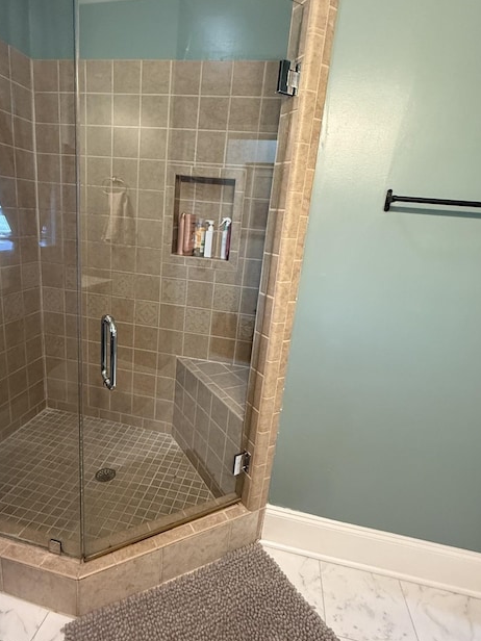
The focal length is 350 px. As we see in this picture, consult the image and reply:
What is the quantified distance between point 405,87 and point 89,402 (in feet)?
5.79

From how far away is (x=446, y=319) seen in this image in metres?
1.21

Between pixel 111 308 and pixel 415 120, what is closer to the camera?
pixel 415 120

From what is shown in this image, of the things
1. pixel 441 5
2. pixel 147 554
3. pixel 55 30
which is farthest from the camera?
pixel 55 30

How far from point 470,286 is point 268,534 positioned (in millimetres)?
1220

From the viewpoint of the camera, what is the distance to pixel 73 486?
4.77 ft

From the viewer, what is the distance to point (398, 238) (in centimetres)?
116

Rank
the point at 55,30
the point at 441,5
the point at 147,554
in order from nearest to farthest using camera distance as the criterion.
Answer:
the point at 441,5
the point at 147,554
the point at 55,30

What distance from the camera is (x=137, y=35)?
1561 mm

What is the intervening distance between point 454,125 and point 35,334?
2.00 meters

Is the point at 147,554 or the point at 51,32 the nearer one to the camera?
the point at 147,554

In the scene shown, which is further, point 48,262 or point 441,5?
point 48,262

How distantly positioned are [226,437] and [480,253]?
3.74ft

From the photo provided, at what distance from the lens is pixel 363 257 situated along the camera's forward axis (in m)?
1.18

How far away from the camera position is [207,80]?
160 centimetres

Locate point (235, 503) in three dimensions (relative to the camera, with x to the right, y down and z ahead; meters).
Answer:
(-0.03, 0.75, 1.48)

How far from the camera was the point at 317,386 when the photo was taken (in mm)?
1326

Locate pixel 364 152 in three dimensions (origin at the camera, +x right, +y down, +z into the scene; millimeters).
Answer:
(375, -519, 1099)

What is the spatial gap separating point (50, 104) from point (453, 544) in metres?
2.53

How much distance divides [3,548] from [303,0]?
1.97 metres

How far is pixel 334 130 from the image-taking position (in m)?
1.09

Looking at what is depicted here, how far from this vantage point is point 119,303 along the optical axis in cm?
183

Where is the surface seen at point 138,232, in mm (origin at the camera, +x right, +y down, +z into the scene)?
(-537, -462, 1773)
